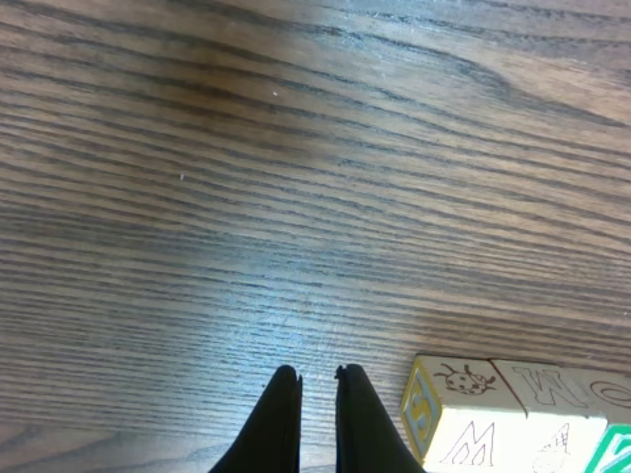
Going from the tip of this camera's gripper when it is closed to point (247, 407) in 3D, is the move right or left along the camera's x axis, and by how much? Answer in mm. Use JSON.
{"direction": "left", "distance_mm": 25}

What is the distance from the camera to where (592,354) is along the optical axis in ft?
0.565

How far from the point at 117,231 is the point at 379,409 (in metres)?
0.103

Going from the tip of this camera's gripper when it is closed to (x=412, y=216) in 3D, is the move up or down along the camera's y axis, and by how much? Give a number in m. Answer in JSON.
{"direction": "up", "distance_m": 0.041}

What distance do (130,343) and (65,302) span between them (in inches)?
1.03

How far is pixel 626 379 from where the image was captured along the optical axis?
0.569 feet

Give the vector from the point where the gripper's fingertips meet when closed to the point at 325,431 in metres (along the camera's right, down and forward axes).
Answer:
(0.006, 0.047, 0.082)

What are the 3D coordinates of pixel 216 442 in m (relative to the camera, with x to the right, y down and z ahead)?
(-0.041, 0.085, 0.174)

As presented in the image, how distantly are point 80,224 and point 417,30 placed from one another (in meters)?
0.118

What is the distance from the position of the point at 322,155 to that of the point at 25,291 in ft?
0.359

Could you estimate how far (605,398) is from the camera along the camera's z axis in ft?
0.515

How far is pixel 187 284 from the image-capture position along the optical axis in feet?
0.479

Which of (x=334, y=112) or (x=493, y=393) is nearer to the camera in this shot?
(x=334, y=112)

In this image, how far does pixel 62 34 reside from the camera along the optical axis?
0.115 m

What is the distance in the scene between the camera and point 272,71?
0.402 feet

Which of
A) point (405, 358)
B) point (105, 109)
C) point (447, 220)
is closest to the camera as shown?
point (105, 109)

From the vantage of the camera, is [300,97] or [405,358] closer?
[300,97]

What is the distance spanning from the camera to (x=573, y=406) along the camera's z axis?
148 millimetres

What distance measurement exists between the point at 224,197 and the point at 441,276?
80 millimetres

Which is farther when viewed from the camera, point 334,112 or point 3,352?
point 3,352

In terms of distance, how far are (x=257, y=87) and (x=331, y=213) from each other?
4.5cm

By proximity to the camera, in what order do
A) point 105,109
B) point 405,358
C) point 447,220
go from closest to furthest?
point 105,109 → point 447,220 → point 405,358

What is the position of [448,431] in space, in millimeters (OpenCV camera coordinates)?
(44, 65, 141)

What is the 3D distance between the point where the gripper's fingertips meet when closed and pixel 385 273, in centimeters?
6.5

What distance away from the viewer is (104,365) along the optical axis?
0.156 meters

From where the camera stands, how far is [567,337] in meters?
0.168

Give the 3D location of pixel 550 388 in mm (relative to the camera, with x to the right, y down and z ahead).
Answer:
(86, 56, 156)
